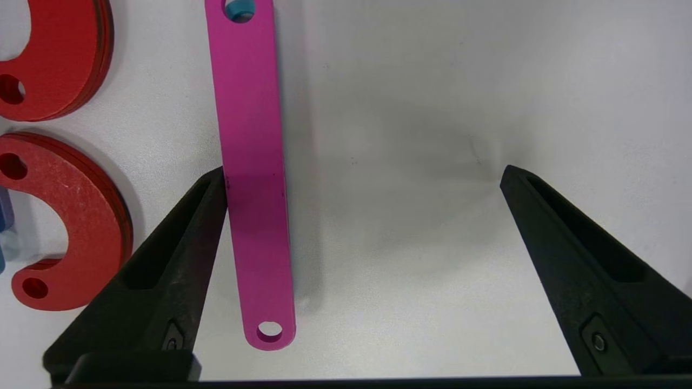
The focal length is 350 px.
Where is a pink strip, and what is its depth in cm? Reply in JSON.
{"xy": [241, 42], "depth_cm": 9.8}
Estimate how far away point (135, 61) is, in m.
0.118
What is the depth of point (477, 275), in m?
0.141
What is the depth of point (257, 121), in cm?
10.5
